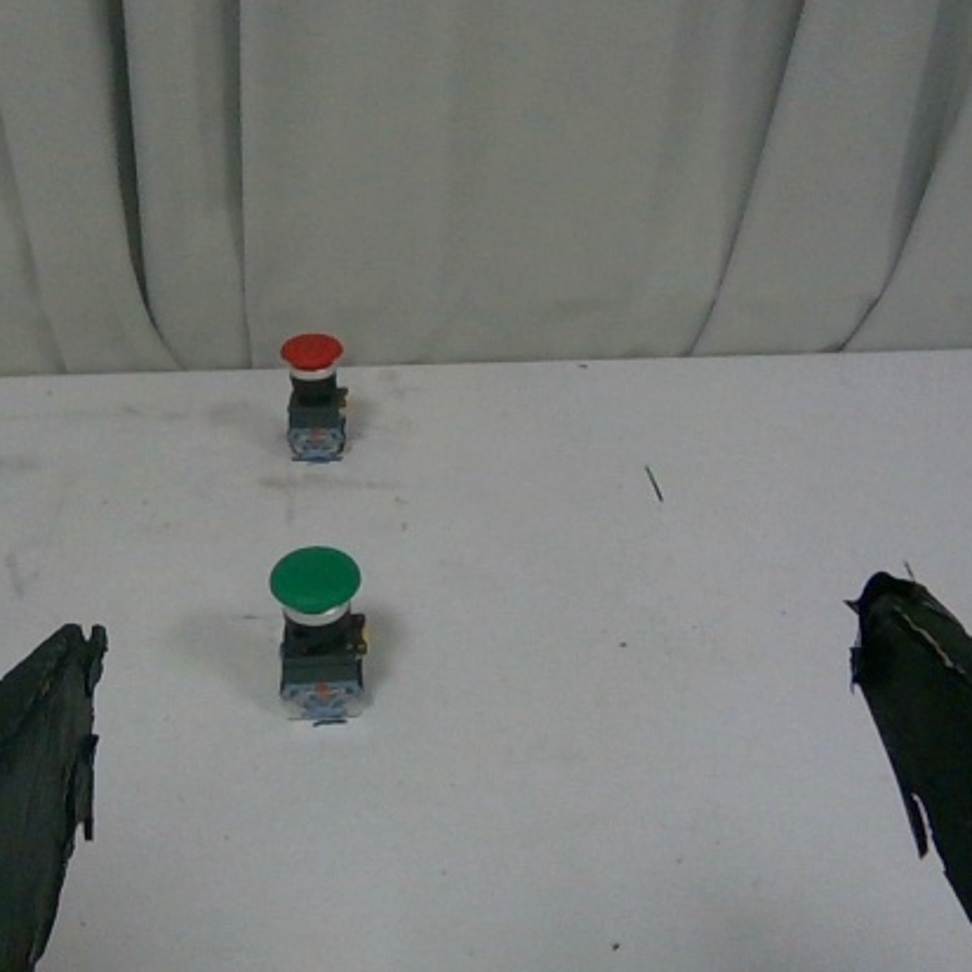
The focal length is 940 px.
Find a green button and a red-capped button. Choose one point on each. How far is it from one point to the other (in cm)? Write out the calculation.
Green button: pixel (311, 582), depth ≈ 38.7 cm
Red-capped button: pixel (311, 349), depth ≈ 57.4 cm
Gap in the image plane ≈ 11.0 cm
Depth gap = 57.4 - 38.7 = 18.7 cm
Total distance = sqrt(gap in the image plane^2 + depth gap^2) = sqrt(11.0^2 + 18.7^2) = 21.7 cm
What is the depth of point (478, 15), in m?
0.56
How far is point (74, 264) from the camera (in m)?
0.64
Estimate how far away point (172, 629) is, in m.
0.47
